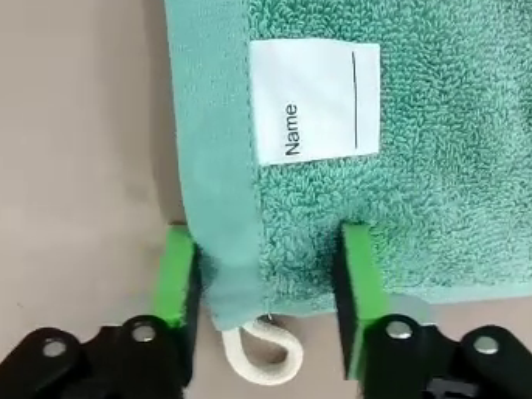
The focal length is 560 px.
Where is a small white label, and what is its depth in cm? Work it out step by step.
Location: (317, 87)
Endpoints: (253, 101), (379, 101)
Size in the image = 379 - 253 = 126 px
Actual size ≈ 3.1 cm
Depth = focal length × actual size / size in the image = 560 × 3.1 / 126 = 13.8 cm
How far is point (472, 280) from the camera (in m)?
0.163
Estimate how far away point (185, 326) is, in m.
0.111
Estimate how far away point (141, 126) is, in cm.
14.1
